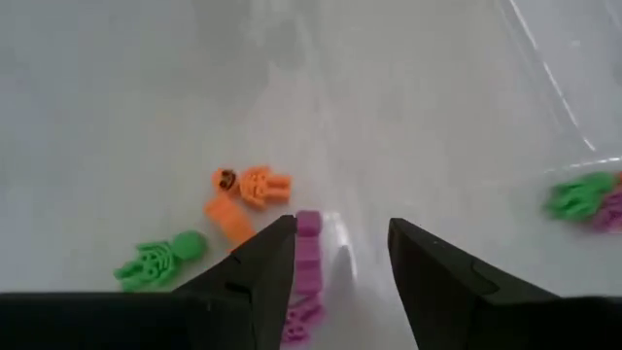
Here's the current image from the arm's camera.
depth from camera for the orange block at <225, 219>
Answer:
It's roughly 0.131 m from the lens.
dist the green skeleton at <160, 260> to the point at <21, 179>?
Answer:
0.074 m
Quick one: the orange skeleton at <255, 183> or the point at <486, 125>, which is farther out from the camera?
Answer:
I'd go with the point at <486, 125>.
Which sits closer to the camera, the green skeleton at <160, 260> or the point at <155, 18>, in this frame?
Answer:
Closer: the green skeleton at <160, 260>
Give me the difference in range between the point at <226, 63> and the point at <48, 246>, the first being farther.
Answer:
By about 0.040 m.
